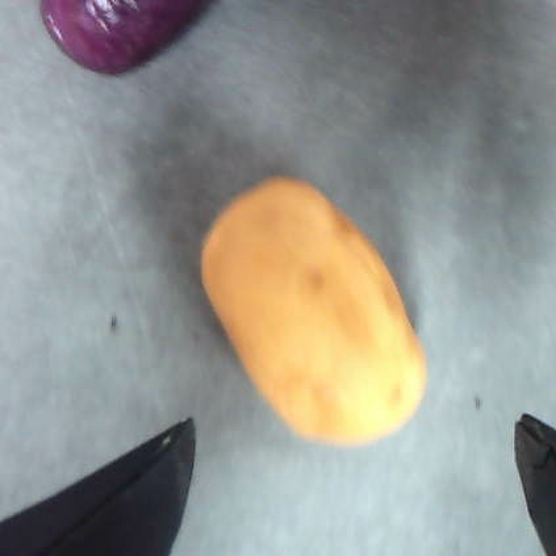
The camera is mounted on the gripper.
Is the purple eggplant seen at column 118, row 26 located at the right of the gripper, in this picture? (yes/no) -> no
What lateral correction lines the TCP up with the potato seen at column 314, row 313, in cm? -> left: 1.3 centimeters
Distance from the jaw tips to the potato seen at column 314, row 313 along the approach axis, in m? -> 0.054 meters
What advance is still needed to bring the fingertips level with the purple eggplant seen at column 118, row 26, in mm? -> 93 millimeters
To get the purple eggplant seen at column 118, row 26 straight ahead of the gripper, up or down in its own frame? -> up
